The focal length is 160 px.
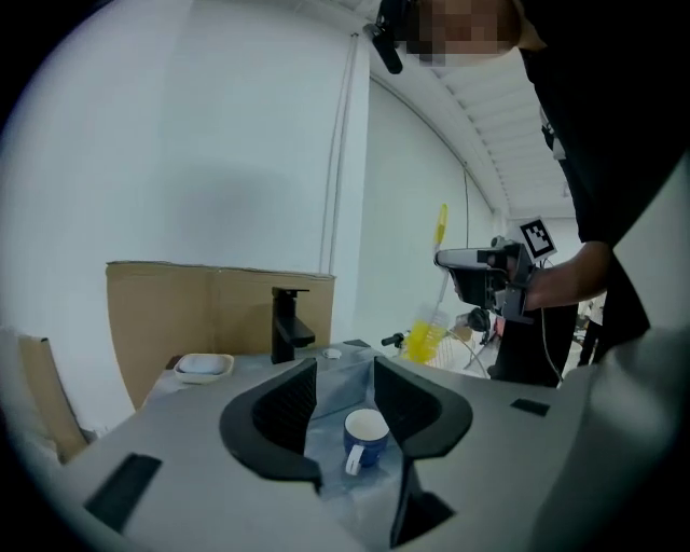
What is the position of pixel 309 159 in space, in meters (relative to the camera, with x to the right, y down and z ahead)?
(-0.110, -0.367, 0.441)

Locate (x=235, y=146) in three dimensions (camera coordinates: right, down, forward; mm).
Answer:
(-296, -352, 320)

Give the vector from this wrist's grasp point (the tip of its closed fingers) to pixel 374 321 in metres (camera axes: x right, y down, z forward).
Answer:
(0.158, 0.206, 0.779)

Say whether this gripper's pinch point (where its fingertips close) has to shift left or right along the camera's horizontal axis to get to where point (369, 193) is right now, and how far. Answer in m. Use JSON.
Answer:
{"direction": "right", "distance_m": 0.115}

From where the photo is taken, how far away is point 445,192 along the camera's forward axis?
4.170 feet

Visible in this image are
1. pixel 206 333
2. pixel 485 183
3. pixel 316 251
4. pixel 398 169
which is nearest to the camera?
pixel 206 333

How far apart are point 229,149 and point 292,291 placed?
1.392ft

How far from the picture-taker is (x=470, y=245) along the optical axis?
174.6cm

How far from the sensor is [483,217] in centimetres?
214.9

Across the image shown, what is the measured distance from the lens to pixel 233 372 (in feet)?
0.788

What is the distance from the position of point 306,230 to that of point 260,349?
1.143 feet

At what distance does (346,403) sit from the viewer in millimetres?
336

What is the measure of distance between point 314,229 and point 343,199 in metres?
0.127

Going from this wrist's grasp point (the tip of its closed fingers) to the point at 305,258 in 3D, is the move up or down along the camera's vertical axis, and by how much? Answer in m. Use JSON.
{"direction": "up", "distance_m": 0.105}

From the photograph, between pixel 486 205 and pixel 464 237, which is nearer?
pixel 464 237

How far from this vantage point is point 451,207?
1.342 meters

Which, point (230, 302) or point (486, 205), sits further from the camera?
point (486, 205)

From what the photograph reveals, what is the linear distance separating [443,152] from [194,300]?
208.1 centimetres

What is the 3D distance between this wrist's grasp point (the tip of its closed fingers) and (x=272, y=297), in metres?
0.323

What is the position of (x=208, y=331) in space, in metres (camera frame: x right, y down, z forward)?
(-0.312, 0.128, 0.297)

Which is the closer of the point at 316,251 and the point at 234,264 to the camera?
the point at 234,264

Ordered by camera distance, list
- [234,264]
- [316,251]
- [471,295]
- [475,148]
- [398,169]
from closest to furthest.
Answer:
[471,295] → [234,264] → [316,251] → [398,169] → [475,148]

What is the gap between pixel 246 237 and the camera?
0.375 meters

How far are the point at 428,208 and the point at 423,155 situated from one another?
44.0cm

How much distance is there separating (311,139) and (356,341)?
66.8 centimetres

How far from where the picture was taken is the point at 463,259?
0.214 meters

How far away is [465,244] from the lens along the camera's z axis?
161.5 cm
